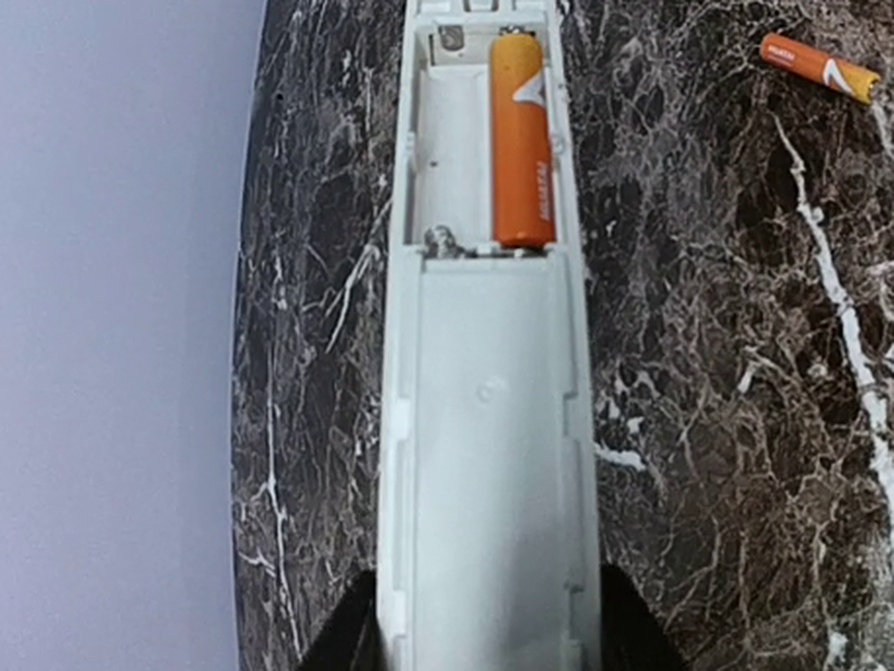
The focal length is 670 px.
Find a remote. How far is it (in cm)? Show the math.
Location: (488, 435)
Edges: (386, 347), (587, 347)
Span in pixels = 587 - 386 = 201 px
Real span ≈ 2.8 cm
Distance = focal length · real span / span in pixels = 670 · 2.8 / 201 = 9.3 cm
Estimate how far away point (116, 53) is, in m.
0.521
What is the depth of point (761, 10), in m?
0.215
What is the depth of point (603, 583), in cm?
8.2
